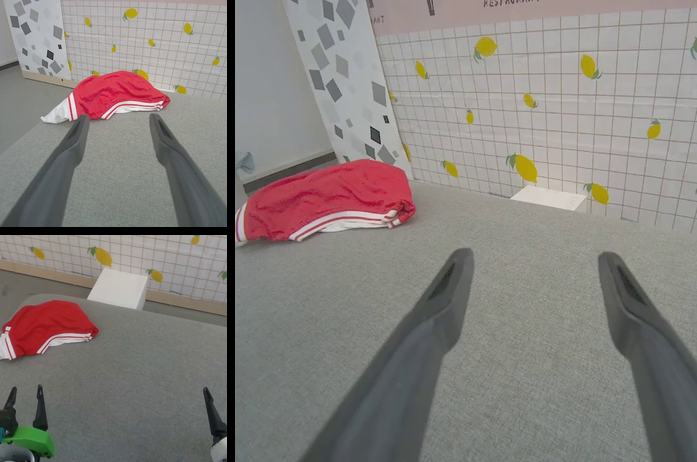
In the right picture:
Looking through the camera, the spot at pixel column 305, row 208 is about 49.8 centimeters away.
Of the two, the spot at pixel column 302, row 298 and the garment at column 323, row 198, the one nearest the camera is the spot at pixel column 302, row 298.
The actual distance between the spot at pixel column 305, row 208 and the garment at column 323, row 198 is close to 2.7 centimeters.
